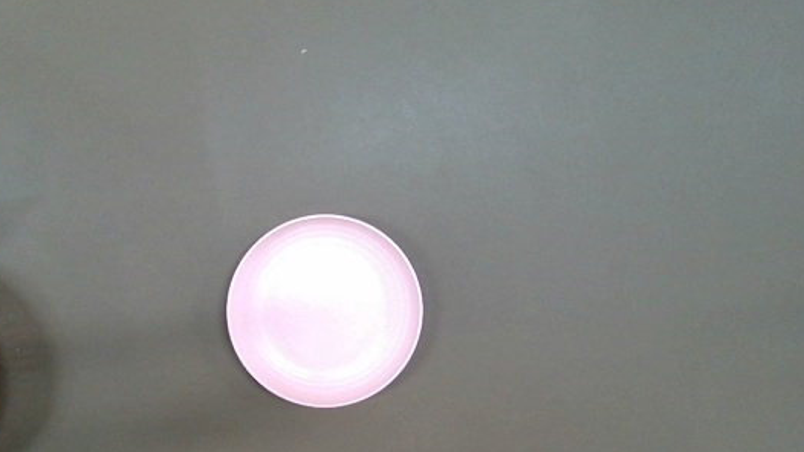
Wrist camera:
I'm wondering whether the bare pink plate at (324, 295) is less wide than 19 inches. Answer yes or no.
Yes.
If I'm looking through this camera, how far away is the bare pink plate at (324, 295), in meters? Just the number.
0.610
